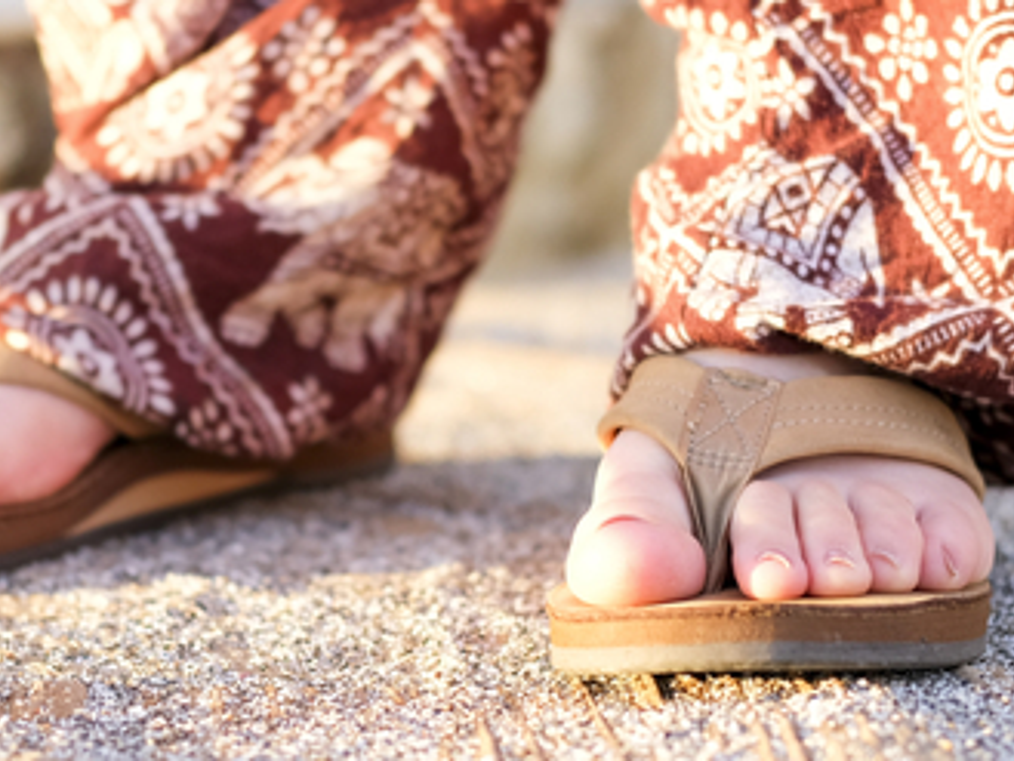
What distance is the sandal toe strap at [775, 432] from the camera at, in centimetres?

About 53.3 centimeters

